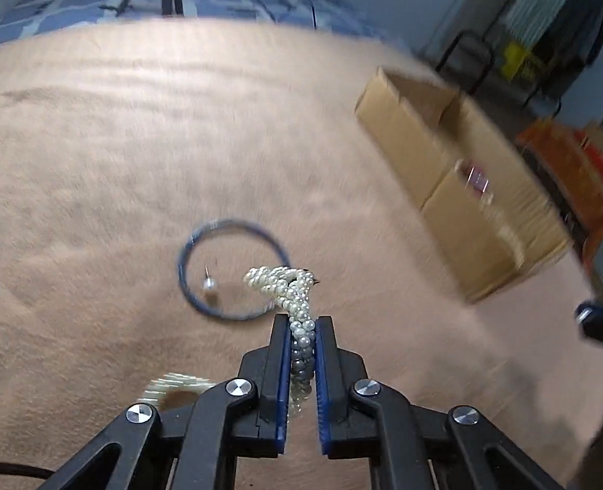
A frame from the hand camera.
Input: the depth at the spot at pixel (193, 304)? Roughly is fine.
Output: Roughly 7 inches
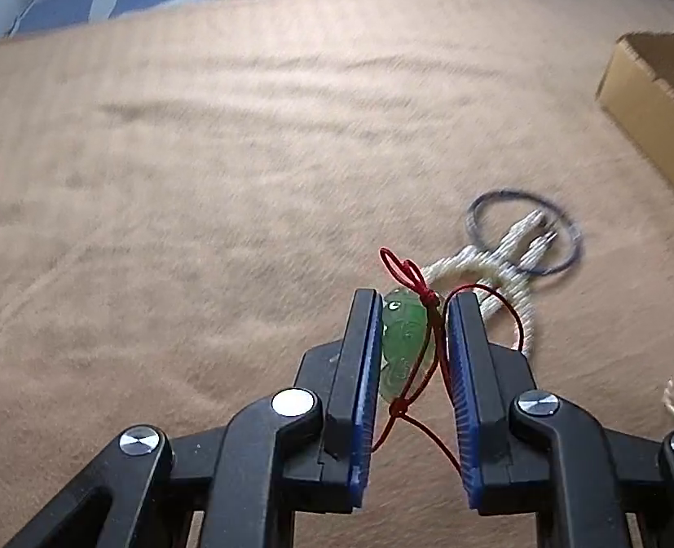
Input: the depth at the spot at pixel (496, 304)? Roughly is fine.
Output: Roughly 10 inches
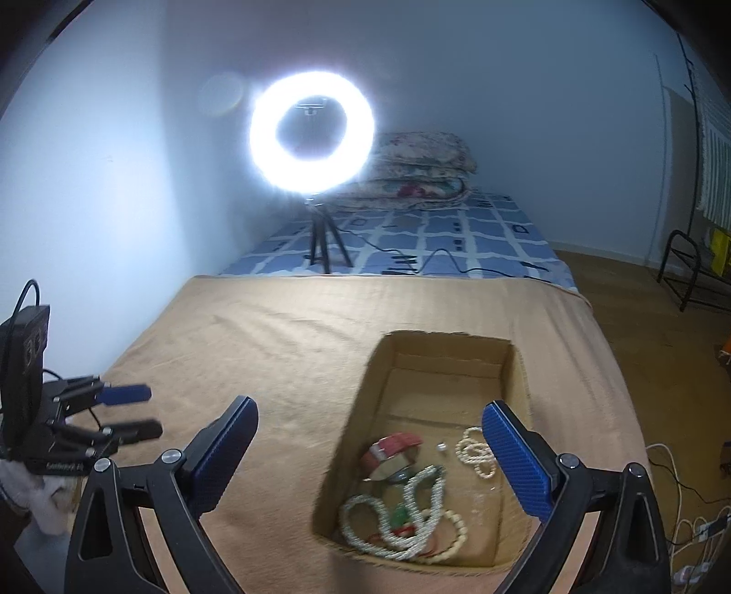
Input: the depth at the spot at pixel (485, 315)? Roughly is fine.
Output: Roughly 18 inches
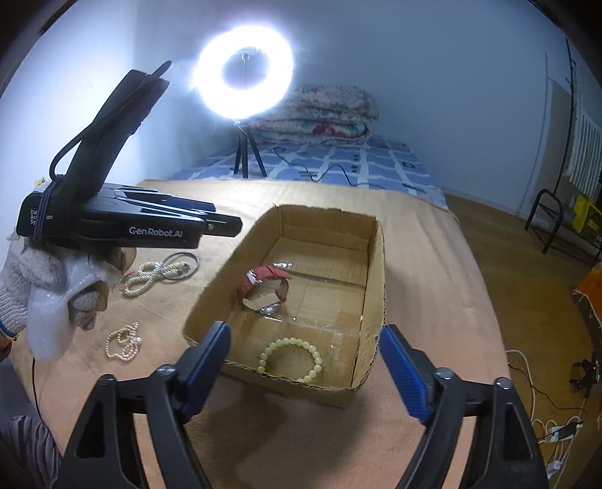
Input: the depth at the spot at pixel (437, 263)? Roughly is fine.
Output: Roughly 14 inches
